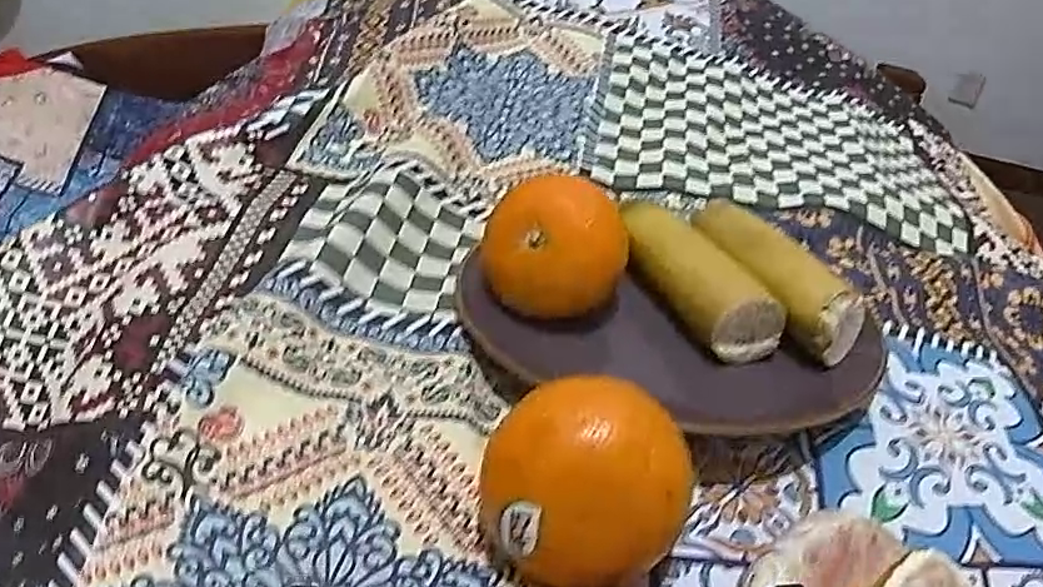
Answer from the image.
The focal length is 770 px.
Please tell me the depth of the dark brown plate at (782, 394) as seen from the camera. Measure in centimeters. Around 30.9 cm.
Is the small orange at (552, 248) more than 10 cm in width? No
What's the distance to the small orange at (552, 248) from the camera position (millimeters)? I'd say 310 mm.
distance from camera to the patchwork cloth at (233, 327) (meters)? The patchwork cloth at (233, 327) sits about 0.276 m away.
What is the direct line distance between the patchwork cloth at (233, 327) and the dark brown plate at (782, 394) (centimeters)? They're about 22.1 cm apart.
